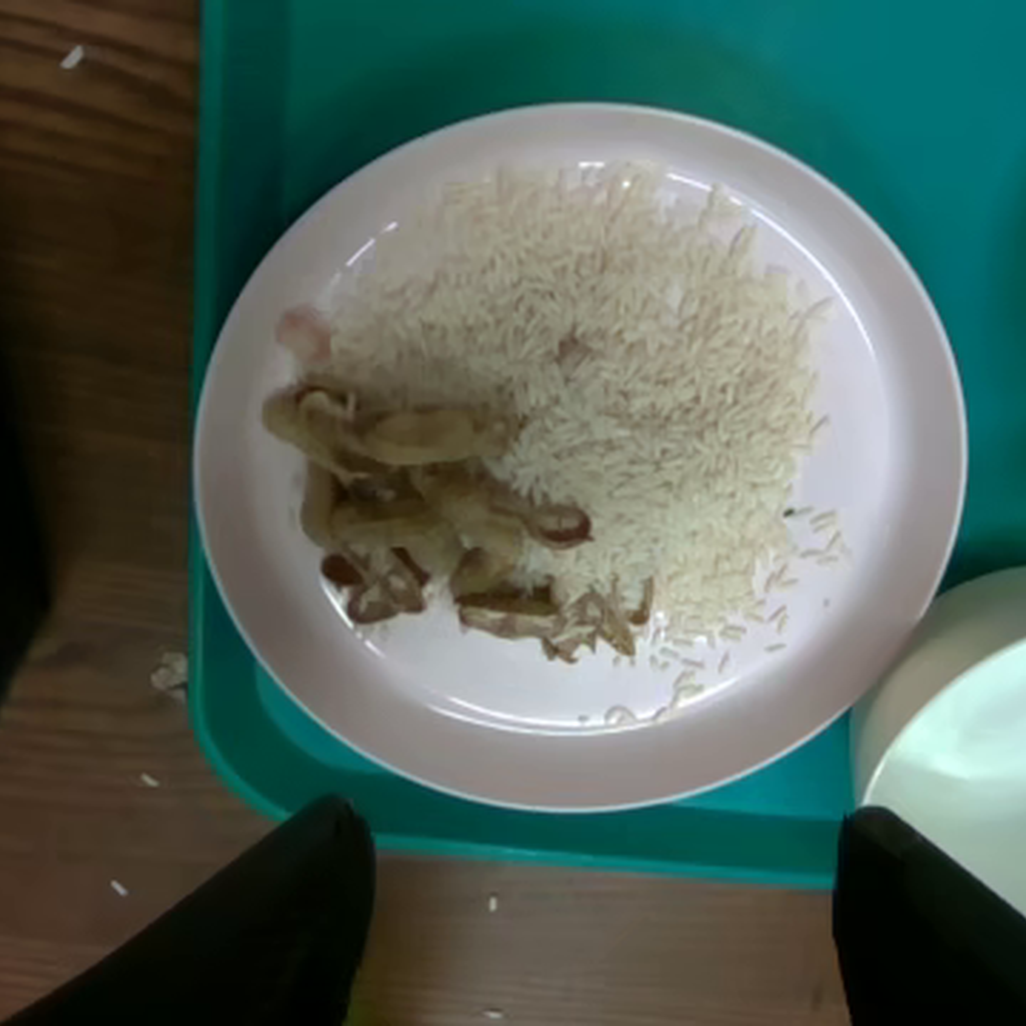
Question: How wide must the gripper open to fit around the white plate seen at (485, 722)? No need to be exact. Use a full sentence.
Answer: In reality, the white plate seen at (485, 722) is 7 inches wide.

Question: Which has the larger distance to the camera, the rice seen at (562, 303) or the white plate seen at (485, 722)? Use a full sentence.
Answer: Of the rice seen at (562, 303) and the white plate seen at (485, 722), the one with the larger depth is the white plate.

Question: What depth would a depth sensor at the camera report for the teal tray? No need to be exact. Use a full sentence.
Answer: In this image, the depth of the teal tray is roughly 8 inches.

